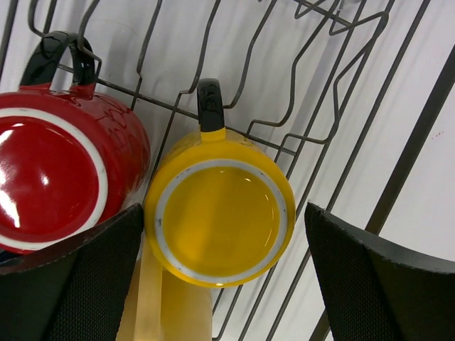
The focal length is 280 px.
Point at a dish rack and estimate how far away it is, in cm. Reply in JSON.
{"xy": [330, 11], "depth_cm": 21.9}
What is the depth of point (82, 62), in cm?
18.0
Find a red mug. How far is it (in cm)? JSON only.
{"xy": [75, 147], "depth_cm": 12.7}
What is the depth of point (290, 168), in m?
0.254
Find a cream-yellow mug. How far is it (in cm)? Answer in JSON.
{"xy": [220, 204], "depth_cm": 14.2}
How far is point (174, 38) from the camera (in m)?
0.220
